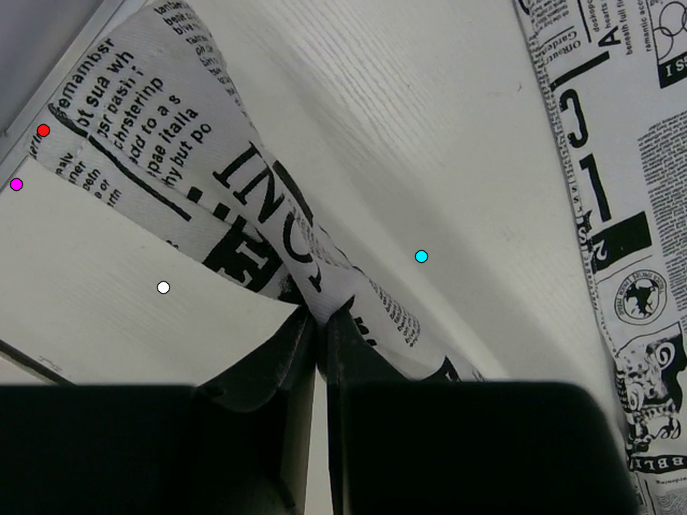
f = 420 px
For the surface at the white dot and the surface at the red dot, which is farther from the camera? I think the surface at the white dot.
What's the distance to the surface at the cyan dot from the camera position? Close to 309 mm.
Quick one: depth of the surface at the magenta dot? Its depth is about 273 mm.
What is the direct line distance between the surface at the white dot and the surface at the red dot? Looks like 222 mm.
